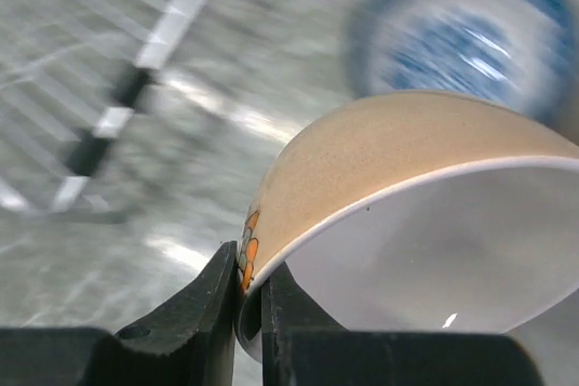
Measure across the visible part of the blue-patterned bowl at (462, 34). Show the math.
Real size ~ 14.1 cm
Edges: (354, 13), (578, 44)
Size in pixels = sqrt((578 - 354)**2 + (44 - 13)**2) = 226 px
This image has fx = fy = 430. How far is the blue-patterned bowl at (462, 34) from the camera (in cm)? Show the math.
Distance from the camera = focal length * real size / size in pixels = 430 * 14.1 / 226 = 26.8 cm
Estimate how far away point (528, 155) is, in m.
0.090
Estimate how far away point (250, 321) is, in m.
0.081
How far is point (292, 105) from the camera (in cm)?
31.8
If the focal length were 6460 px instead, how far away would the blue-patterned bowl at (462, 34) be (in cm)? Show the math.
Distance from the camera = focal length * real size / size in pixels = 6460 * 14.1 / 226 = 403.0 cm
